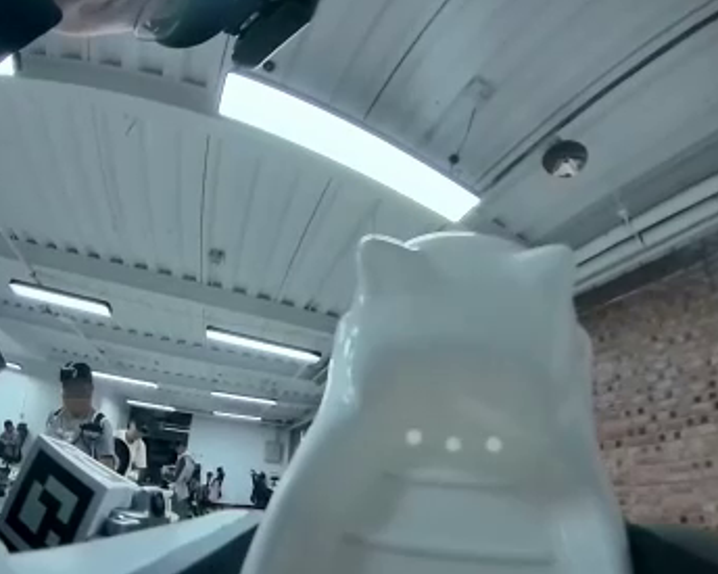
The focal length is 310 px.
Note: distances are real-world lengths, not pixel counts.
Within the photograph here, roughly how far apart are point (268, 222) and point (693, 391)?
2726 millimetres

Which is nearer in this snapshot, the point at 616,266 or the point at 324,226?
the point at 616,266

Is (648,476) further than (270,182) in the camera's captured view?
No

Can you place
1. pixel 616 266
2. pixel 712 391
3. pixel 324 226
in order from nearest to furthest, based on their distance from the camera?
1. pixel 712 391
2. pixel 616 266
3. pixel 324 226

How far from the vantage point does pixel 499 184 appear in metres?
1.692

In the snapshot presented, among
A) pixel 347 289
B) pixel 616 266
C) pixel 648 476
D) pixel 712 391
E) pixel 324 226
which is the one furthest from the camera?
pixel 347 289

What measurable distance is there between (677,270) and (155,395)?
6.313 metres

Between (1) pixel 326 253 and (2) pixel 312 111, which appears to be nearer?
(2) pixel 312 111

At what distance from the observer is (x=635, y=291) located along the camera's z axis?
1476mm

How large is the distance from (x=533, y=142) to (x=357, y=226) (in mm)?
1170

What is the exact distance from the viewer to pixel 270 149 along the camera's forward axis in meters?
1.610

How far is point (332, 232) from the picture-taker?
87.27 inches

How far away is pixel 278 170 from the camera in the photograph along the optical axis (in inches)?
72.33

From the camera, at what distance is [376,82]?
1.358m

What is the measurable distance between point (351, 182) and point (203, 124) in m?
0.781

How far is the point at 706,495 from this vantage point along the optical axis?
2.240 ft

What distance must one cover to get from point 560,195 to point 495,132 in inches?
23.31

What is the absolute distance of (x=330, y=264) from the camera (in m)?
2.498

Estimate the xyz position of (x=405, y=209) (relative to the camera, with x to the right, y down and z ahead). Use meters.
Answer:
(0.276, -0.480, 1.956)

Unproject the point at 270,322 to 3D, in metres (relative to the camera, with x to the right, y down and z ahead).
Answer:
(-0.821, 0.308, 2.944)

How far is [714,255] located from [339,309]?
2.918 metres

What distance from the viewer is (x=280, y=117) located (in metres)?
1.208

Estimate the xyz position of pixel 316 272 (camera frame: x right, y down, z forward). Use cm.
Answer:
(-34.3, -11.9, 261.3)
